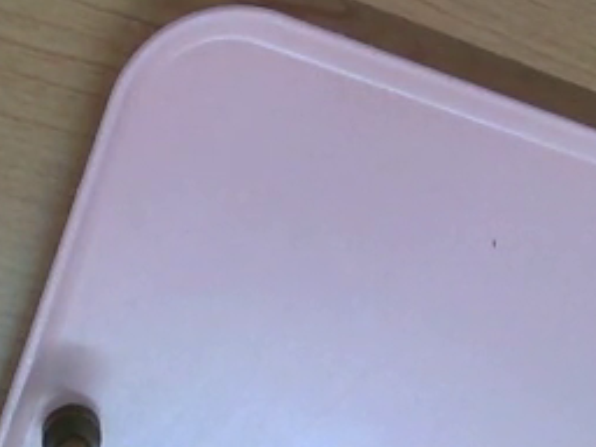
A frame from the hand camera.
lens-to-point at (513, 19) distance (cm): 26
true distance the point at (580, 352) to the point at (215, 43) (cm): 15
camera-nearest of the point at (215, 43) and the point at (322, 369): point at (215, 43)
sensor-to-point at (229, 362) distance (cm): 27
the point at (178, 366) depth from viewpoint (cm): 27
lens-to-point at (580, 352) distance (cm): 30
